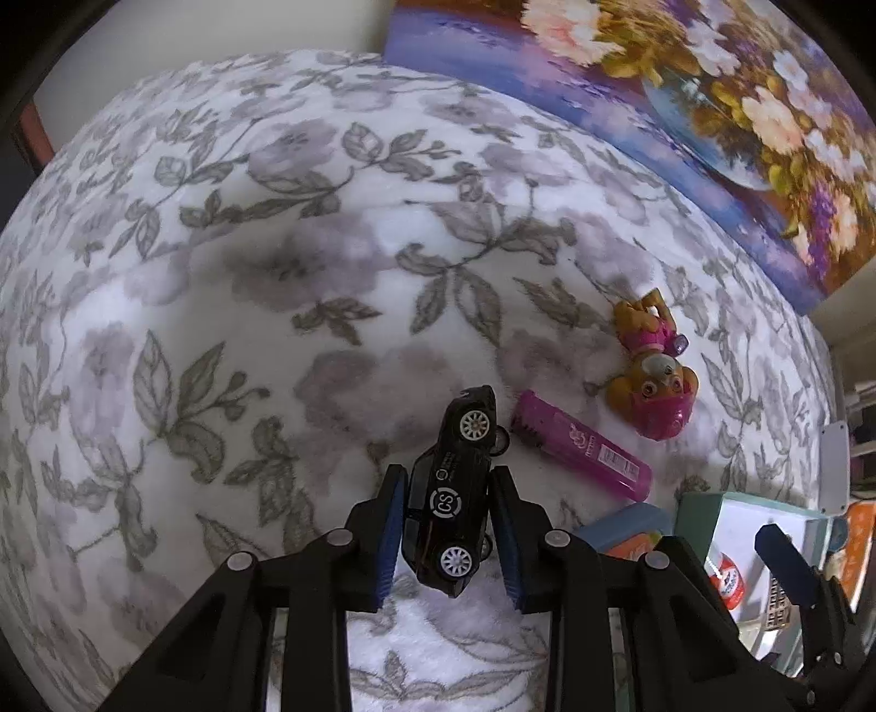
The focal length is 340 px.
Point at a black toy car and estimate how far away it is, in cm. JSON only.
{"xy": [445, 542], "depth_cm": 9.3}
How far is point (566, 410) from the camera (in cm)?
14.5
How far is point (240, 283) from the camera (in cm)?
13.1
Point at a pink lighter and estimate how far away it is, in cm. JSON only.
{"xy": [540, 424], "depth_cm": 12.9}
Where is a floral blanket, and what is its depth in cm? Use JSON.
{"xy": [260, 273], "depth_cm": 13.4}
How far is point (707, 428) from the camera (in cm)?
15.5
